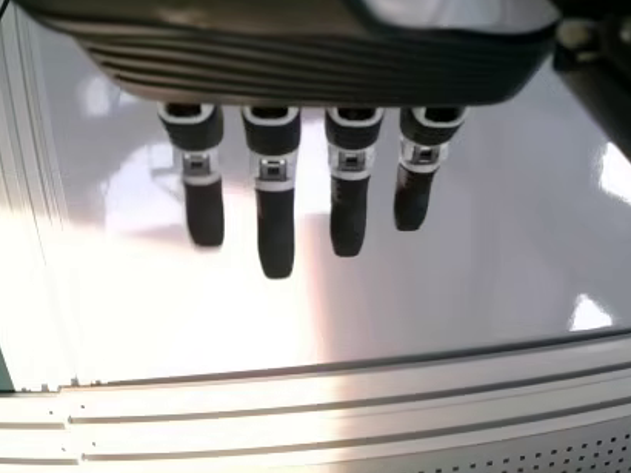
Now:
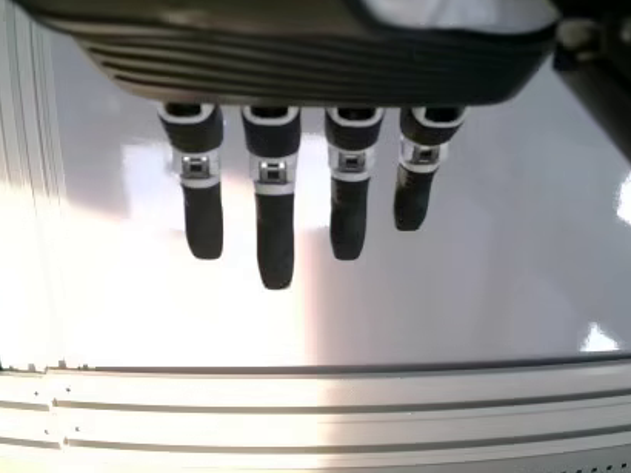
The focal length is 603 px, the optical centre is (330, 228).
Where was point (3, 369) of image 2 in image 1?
[17, 391]
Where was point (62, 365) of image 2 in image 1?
[75, 383]
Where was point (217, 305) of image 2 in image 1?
[224, 313]
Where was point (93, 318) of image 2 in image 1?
[102, 334]
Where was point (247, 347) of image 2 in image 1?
[256, 351]
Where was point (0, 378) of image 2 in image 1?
[17, 400]
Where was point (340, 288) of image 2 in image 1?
[343, 286]
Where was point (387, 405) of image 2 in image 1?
[395, 397]
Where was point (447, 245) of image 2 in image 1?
[444, 238]
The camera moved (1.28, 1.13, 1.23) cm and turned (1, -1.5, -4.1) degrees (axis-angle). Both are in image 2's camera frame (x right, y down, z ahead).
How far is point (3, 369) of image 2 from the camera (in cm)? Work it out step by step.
Same point in image 1: (17, 391)
Lens distortion: too large to triangulate
Depth by eye ≈ 55.4 cm
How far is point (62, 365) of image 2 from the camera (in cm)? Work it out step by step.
Same point in image 1: (75, 383)
Lens distortion: too large to triangulate
Depth by eye ≈ 54.9 cm
